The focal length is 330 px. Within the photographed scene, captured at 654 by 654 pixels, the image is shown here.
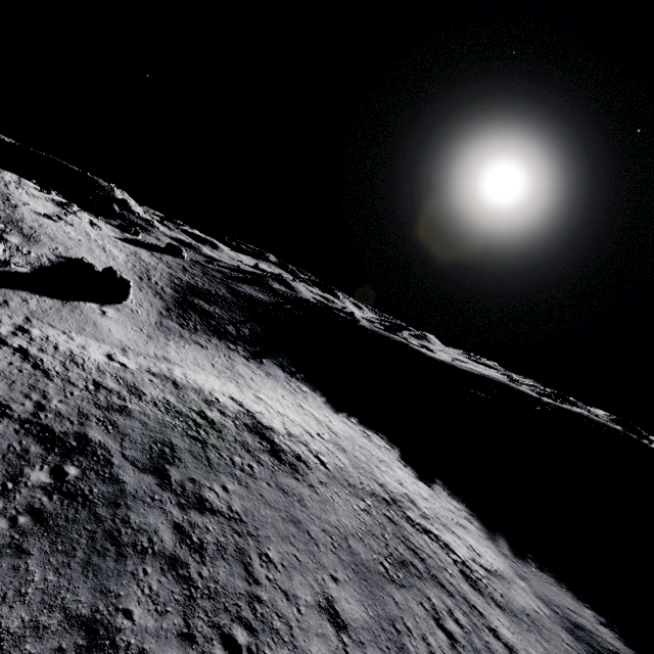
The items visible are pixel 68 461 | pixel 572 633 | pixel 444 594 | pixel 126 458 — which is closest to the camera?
pixel 68 461

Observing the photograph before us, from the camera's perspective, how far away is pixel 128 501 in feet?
37.3

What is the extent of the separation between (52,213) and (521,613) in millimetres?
50660

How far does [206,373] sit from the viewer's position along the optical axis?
996 inches

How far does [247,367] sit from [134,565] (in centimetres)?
2146

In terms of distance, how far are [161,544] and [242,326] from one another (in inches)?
1227

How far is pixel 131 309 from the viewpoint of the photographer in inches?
1166

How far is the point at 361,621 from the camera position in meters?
11.1

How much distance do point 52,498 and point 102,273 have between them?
921 inches

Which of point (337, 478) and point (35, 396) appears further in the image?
point (337, 478)

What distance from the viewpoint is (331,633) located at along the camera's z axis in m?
10.3

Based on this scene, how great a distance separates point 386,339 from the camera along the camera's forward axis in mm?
59406

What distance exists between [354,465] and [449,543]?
6.57 meters

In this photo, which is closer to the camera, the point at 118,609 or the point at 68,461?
the point at 118,609

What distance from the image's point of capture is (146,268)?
1580 inches

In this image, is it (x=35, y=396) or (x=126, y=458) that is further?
(x=35, y=396)

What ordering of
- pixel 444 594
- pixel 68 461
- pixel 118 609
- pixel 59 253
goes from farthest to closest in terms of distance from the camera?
pixel 59 253 → pixel 444 594 → pixel 68 461 → pixel 118 609

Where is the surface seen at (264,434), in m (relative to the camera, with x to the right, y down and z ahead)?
(-3.76, 6.44, 19.55)

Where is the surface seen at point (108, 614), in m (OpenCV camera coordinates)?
(-5.50, 7.26, 8.25)

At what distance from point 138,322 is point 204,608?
24499 millimetres

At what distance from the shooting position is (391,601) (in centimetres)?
1243

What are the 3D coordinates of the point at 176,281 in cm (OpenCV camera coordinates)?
(-1947, -588, 4225)

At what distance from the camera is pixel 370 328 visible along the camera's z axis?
62719mm
